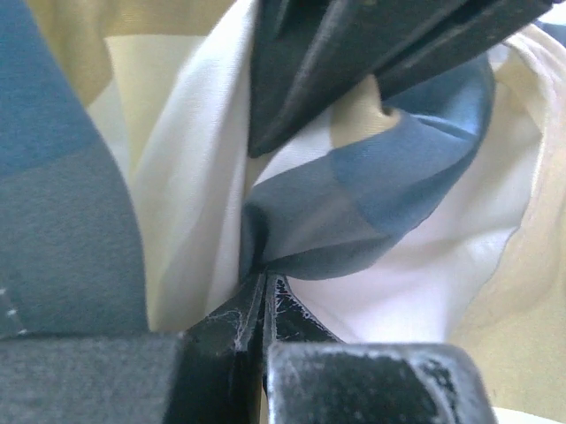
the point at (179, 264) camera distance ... 103 mm
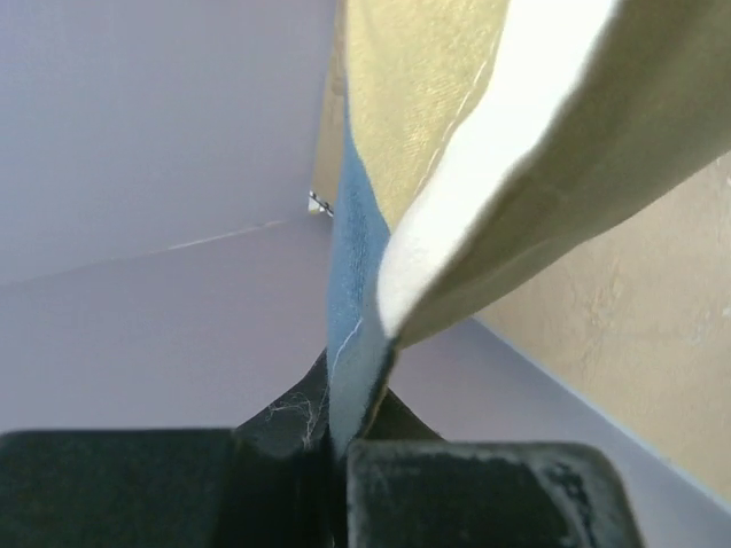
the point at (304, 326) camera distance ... 486 mm
